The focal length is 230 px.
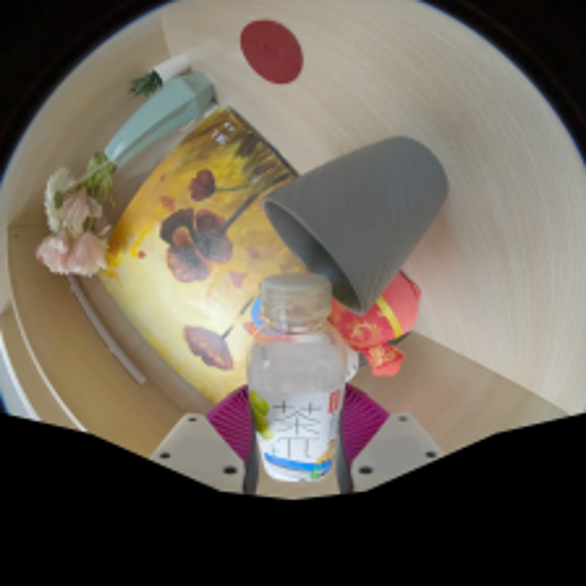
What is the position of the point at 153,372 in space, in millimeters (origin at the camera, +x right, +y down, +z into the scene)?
(-319, 182, 422)

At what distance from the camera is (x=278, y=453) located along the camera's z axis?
107mm

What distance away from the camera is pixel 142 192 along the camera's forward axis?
0.974ft

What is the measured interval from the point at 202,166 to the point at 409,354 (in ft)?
1.469

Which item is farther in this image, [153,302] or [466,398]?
[153,302]

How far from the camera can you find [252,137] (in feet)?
0.920

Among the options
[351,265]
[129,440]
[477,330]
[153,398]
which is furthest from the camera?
[153,398]

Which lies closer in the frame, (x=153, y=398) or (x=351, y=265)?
(x=351, y=265)

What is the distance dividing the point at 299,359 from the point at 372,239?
0.062 meters

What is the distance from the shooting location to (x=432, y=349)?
30.7 cm

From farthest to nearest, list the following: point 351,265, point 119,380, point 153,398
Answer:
point 153,398, point 119,380, point 351,265

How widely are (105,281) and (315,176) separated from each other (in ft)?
1.501

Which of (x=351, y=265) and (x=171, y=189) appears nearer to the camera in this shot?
(x=351, y=265)

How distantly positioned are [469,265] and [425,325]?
19.4 centimetres

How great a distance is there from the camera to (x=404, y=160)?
10.2 cm

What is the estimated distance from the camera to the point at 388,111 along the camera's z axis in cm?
10.6

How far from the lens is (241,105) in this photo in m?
0.245

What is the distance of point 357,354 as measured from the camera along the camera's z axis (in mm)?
275

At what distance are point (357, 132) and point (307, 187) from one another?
0.358 feet

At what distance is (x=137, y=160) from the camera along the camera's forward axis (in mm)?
338

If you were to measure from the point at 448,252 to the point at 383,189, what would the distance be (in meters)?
0.120

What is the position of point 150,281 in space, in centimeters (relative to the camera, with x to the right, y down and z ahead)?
(-24.8, -1.9, 34.0)

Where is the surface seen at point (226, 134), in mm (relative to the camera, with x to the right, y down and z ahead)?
(-104, -242, 278)
